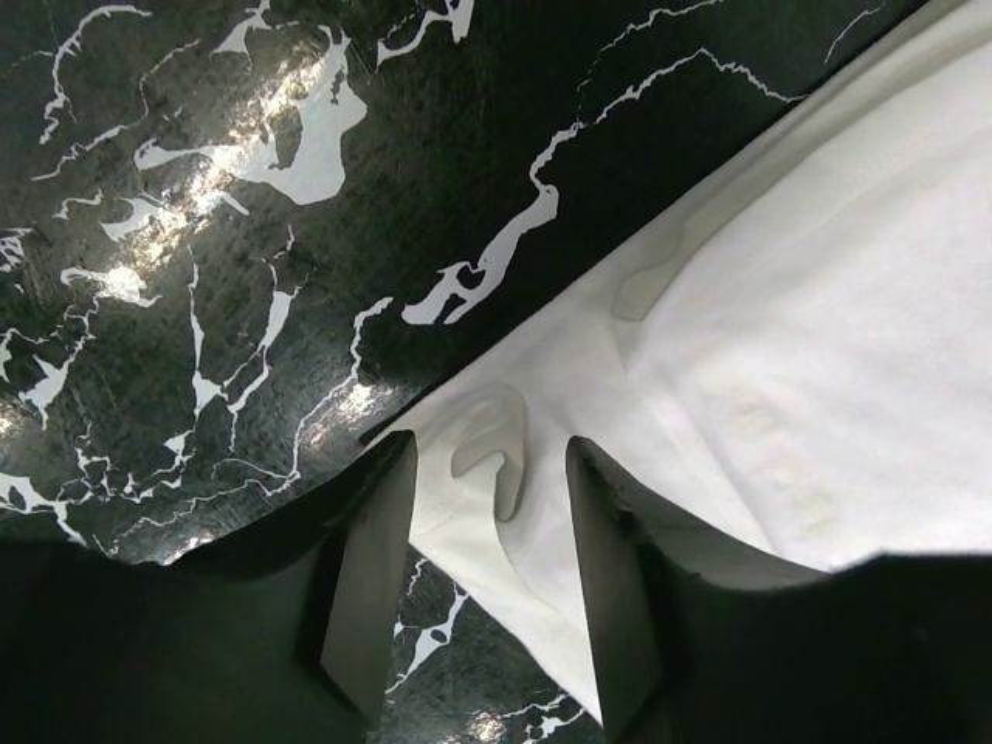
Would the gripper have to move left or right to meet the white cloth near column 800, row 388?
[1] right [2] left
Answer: 1
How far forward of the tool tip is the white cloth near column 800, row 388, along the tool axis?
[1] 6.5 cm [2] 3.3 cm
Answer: 2
